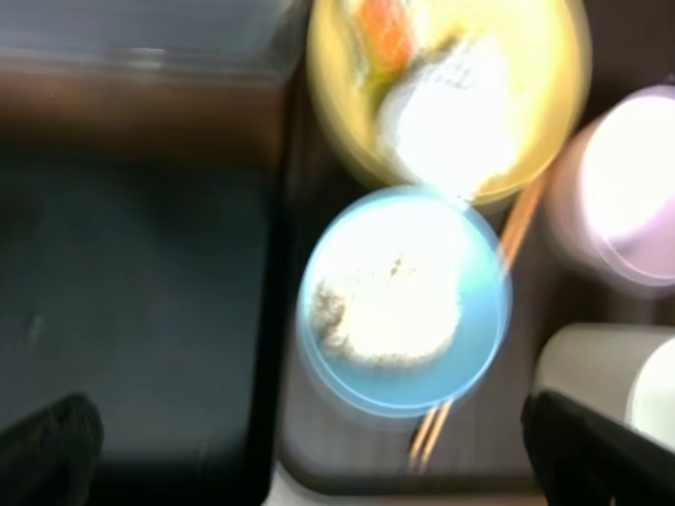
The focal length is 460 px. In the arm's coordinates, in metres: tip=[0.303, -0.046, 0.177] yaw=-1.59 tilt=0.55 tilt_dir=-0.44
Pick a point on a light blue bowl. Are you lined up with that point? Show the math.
Light blue bowl: at (394, 394)
Where the gripper would land: (230, 323)
Gap right in the image ≈ 0.098 m
Gap up in the image ≈ -0.042 m
Image right, in the arm's axes = (cos(yaw), sin(yaw)) = (cos(-1.59), sin(-1.59)) = (-0.019, -1.000)
Image up, in the arm's axes = (-sin(yaw), cos(yaw)) = (1.000, -0.019)
Move = gap right × image right + gap up × image up = 0.098 × (-0.019, -1.000) + (-0.042) × (1.000, -0.019) = (-0.044, -0.097) m
Goal = tip + move = (0.303, -0.046) + (-0.044, -0.097) = (0.259, -0.143) m
Length of the move = √((-0.044)² + (-0.097)²) = 0.107 m
Lined up (within 0.02 m)? 0.107 ≥ 0.02, so no
